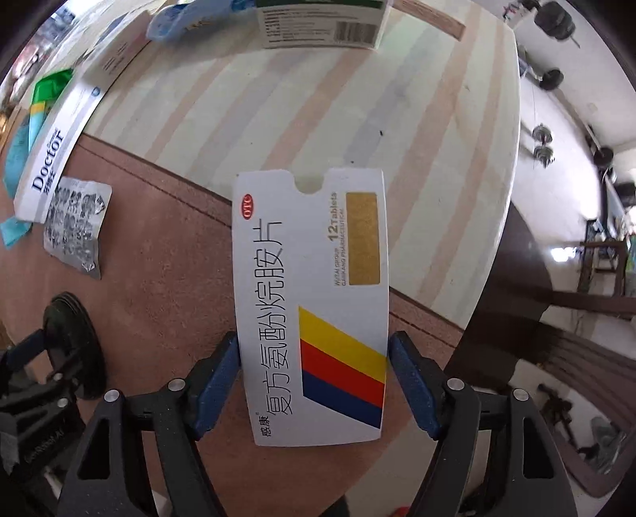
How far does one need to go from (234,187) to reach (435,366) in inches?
4.54

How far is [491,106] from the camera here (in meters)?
0.118

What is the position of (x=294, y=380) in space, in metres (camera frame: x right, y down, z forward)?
(-0.010, 0.051, 0.107)

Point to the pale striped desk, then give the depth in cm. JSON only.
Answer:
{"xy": [318, 99], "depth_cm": 11.5}

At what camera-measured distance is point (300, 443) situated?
4.21 inches

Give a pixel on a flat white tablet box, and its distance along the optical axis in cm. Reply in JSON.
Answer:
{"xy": [313, 302], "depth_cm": 10.6}

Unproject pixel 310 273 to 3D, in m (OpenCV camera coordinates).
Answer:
(-0.002, 0.002, 0.106)

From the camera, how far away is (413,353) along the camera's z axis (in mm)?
92

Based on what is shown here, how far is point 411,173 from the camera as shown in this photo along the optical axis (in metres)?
0.116

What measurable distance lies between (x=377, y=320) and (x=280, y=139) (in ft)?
0.336

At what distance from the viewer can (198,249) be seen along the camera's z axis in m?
0.116

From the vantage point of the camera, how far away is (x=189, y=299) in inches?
4.60

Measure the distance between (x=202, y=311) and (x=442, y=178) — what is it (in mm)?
148

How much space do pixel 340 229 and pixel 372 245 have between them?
0.053ft

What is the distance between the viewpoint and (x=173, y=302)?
117 millimetres

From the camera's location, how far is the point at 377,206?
0.106 m
